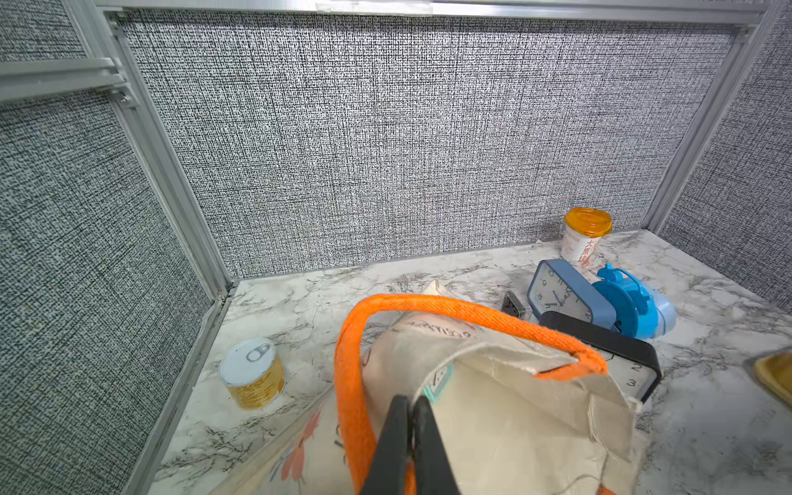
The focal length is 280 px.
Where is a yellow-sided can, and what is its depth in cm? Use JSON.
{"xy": [251, 368], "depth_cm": 38.3}
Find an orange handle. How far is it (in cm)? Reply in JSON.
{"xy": [477, 315], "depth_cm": 17.1}
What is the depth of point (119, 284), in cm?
40.3
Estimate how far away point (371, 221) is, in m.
0.652
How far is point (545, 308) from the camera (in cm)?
51.2
